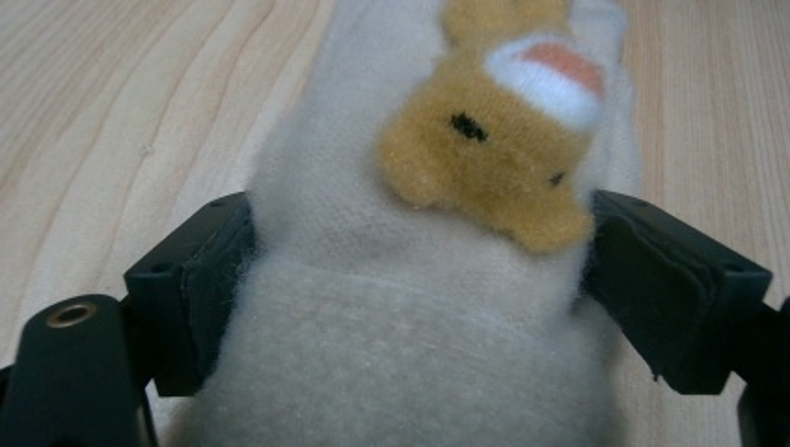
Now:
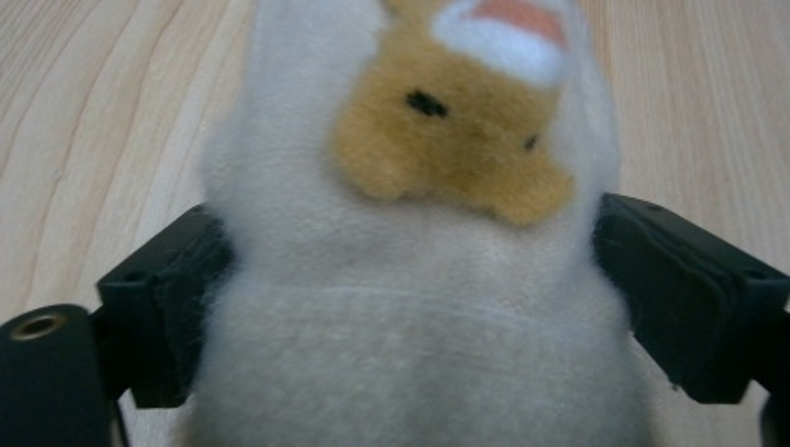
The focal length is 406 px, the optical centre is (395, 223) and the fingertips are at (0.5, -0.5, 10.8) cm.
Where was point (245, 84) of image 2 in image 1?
[310, 88]
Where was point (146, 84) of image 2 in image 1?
[233, 78]
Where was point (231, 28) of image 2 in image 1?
[315, 40]
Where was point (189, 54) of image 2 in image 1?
[274, 57]
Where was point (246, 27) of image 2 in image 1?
[322, 37]
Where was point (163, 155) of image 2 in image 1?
[243, 144]
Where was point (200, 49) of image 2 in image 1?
[285, 54]
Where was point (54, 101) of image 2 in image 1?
[148, 82]
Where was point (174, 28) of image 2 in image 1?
[263, 32]
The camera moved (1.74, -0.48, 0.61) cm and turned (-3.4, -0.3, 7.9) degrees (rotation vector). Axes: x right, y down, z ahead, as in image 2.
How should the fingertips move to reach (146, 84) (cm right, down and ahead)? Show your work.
In image 1: (233, 78)
Lens distortion: small
Corrected for the turn = (233, 78) rotated by (3.4, 0.3, -7.9) degrees = (212, 75)
Shift in x = 212 - 146 = 66 px
Pixels from centre = 212 - 395 = -183 px
Depth = (focal length * move right - pixels from centre * move ahead) / shift = (406 * 1.74 - (-183) * 0.61) / 66 = (706.44 - (-111.63)) / 66 = 818.07 / 66 = 12.4 cm
Right of the camera = (x - centre x) * depth / focal length = (146 - 395) * 12.4 / 406 = -7.6 cm
Down from the camera = (y - centre y) * depth / focal length = (84 - 223) * 12.4 / 406 = -4.2 cm
From the fingertips = (right, down, depth) - fingertips = (-7.6, -4.2, 12.4) - (0.5, -0.5, 10.8) = (-8.1, -3.7, 1.6) cm
Between the fingers? no
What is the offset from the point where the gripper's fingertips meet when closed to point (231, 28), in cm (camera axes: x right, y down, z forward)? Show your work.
In image 1: (315, 40)
Lens distortion: small
Corrected for the turn = (315, 40) rotated by (3.4, 0.3, -7.9) degrees = (288, 24)
Shift in x = 288 - 231 = 57 px
Pixels from centre = 288 - 395 = -107 px
Depth = (focal length * move right - pixels from centre * move ahead) / shift = (406 * 1.74 - (-107) * 0.61) / 57 = (706.44 - (-65.27)) / 57 = 771.71 / 57 = 13.5 cm
Right of the camera = (x - centre x) * depth / focal length = (231 - 395) * 13.5 / 406 = -5.5 cm
Down from the camera = (y - centre y) * depth / focal length = (28 - 223) * 13.5 / 406 = -6.5 cm
From the fingertips = (right, down, depth) - fingertips = (-5.5, -6.5, 13.5) - (0.5, -0.5, 10.8) = (-6.0, -6.0, 2.7) cm
Between the fingers? no
